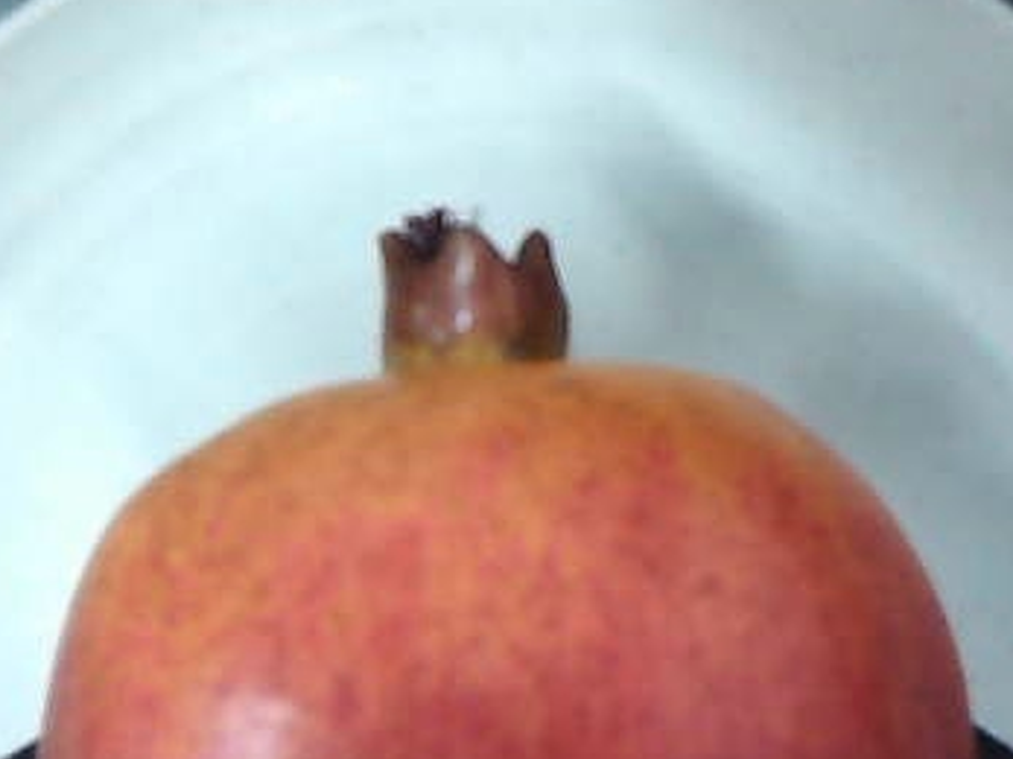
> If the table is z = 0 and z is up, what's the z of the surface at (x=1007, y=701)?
0.0 centimeters
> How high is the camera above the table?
17.2 centimeters
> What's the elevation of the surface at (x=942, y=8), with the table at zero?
2.1 centimeters
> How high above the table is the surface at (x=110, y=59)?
1.9 centimeters
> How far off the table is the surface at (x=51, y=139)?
1.7 centimeters
